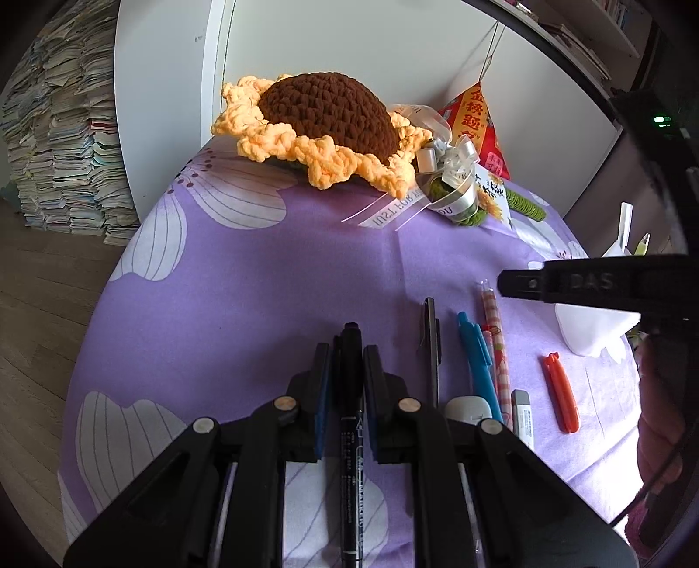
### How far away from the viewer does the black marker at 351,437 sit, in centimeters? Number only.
10.0

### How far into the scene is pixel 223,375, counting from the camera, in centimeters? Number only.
10.8

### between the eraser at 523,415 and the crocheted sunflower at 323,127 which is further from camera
crocheted sunflower

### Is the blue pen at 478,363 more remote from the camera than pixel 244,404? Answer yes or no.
Yes

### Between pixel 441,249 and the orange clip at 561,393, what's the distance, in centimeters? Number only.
15.2

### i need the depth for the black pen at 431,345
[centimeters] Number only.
14.0

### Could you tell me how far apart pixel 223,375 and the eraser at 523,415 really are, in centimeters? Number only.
16.6

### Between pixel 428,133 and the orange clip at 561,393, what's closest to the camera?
orange clip at 561,393

